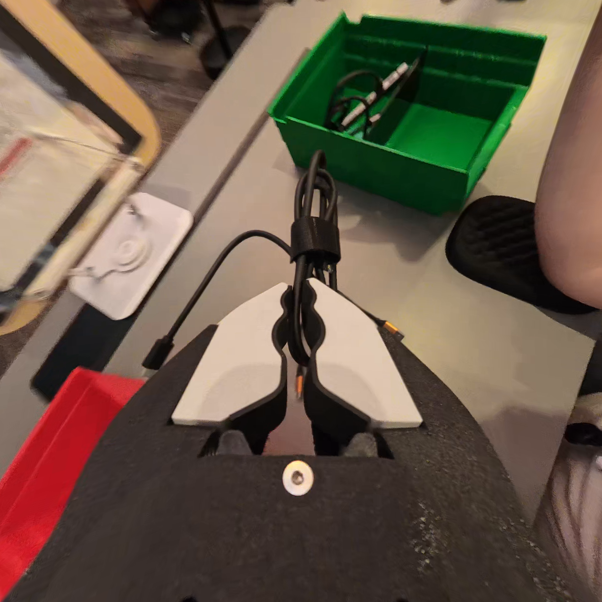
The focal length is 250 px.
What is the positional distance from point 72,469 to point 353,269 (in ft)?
1.563

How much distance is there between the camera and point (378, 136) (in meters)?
0.370

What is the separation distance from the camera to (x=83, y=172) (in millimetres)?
301

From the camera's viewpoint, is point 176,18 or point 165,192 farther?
point 176,18

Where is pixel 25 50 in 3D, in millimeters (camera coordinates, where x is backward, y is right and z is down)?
(-248, -270, -246)

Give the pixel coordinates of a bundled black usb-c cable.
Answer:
(313, 234)

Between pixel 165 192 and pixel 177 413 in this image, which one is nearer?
pixel 177 413

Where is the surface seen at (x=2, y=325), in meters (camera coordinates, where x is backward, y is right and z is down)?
(-0.290, -0.342, 0.028)

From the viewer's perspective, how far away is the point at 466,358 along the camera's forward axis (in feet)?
1.033

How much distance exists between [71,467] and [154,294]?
10.22 inches

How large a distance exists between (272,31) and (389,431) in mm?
821

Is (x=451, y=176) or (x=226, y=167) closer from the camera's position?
(x=451, y=176)

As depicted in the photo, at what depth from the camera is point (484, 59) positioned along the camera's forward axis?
0.340 meters

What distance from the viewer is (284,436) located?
0.331 meters

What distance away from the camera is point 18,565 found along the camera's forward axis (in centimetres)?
27.2

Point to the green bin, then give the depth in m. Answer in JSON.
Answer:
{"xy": [374, 163], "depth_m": 0.333}

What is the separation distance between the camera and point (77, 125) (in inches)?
11.32

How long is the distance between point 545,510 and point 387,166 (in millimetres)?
451

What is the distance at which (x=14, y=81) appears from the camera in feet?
0.814
